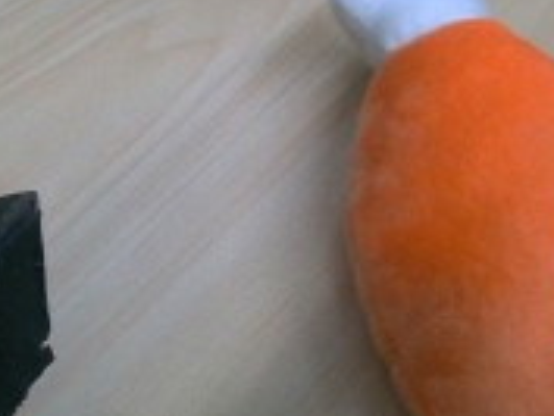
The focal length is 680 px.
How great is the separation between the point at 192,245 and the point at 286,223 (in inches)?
1.05

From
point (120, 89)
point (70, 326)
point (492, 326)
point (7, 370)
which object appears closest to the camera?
point (7, 370)

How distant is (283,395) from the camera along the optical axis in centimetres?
16.6

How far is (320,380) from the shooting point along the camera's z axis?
0.169 m

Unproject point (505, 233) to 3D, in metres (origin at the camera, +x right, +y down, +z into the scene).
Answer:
(0.045, 0.005, 0.137)

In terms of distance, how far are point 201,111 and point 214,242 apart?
4.4 cm

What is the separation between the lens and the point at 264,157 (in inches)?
7.80

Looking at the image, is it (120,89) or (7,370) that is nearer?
(7,370)

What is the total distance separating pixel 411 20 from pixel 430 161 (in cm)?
5.0

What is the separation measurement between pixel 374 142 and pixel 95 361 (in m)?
0.085

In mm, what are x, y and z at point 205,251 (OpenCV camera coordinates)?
(-19, 12, 181)

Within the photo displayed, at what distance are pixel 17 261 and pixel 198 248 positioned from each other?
99 mm

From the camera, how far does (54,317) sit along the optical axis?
0.549 feet

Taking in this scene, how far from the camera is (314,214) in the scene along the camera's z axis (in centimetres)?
19.1

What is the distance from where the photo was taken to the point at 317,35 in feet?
0.734

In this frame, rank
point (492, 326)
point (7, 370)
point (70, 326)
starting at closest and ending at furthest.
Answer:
point (7, 370)
point (492, 326)
point (70, 326)

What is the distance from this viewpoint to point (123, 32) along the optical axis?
0.214 metres

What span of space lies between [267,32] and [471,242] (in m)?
0.114

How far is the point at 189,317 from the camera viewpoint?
17.2cm

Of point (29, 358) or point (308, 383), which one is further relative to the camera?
point (308, 383)

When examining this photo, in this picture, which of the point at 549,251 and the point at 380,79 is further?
the point at 380,79

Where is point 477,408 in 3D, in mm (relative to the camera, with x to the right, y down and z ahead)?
(38, 38, 132)

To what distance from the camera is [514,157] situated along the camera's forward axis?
0.143 metres
